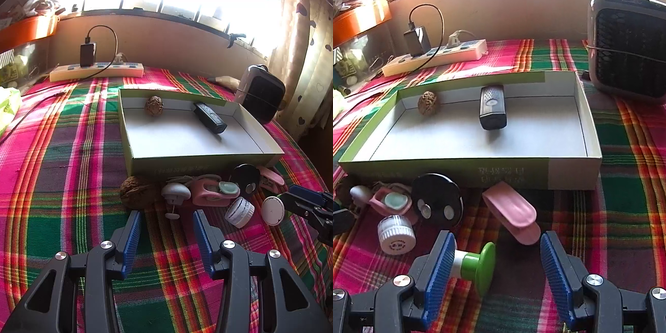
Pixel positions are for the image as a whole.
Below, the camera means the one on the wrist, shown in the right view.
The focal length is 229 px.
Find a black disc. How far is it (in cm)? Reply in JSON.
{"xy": [438, 198], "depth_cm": 15.9}
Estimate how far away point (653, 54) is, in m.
0.175
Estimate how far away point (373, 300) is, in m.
0.068
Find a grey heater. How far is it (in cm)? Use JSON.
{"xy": [634, 49], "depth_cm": 18.6}
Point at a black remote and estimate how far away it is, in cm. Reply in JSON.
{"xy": [493, 106], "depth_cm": 22.3}
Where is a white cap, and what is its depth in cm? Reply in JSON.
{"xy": [396, 235], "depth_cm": 14.0}
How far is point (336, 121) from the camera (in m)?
0.356
